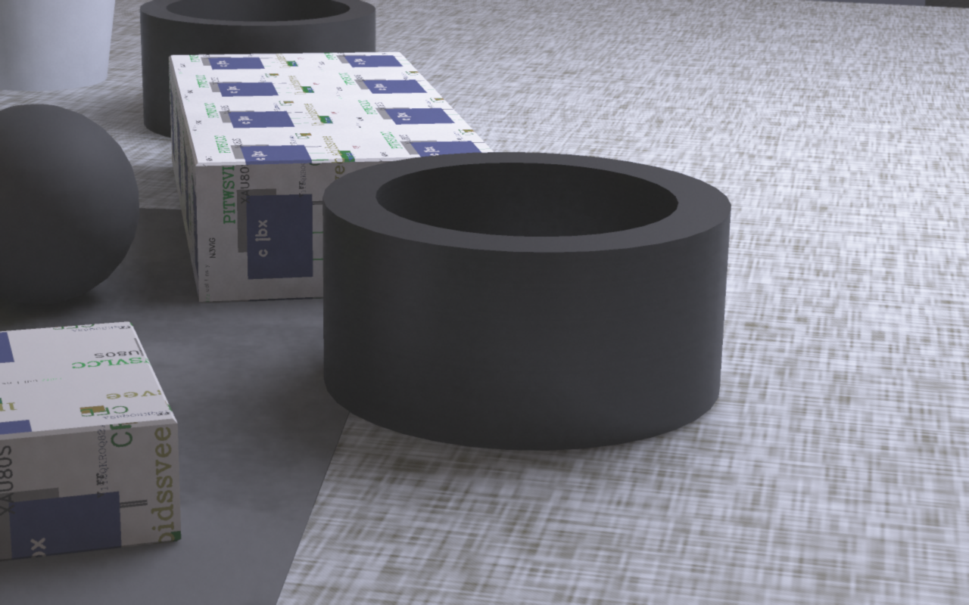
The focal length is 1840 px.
whether the spot at pixel (961, 564) is farther from the viewer than the ball at (61, 204) No
whether the spot at pixel (512, 195) is farther from the viewer than the spot at pixel (475, 522) Yes
whether the spot at pixel (523, 158) is farther from the viewer than the spot at pixel (215, 12) No
whether the box at (286, 156) is farther from the viewer than the spot at pixel (331, 516) Yes
